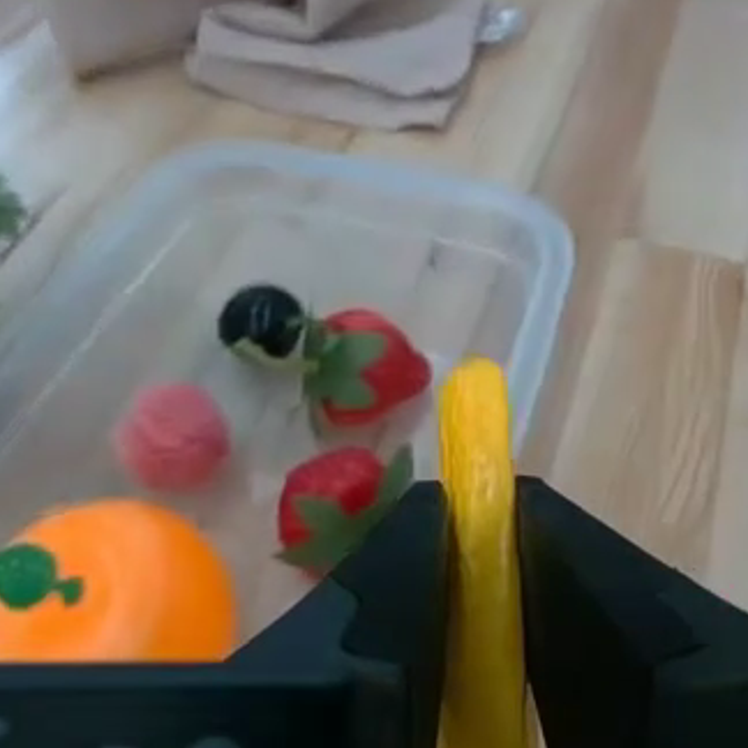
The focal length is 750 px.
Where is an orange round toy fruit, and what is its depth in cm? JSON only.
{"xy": [107, 585], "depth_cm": 14.3}
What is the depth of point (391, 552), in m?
0.08
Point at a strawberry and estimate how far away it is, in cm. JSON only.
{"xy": [342, 490], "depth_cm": 17.2}
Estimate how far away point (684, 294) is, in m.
0.25
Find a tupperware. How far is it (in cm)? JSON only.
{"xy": [409, 241], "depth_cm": 26.9}
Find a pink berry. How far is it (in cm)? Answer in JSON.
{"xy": [174, 444], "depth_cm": 19.2}
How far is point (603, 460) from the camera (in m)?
0.21
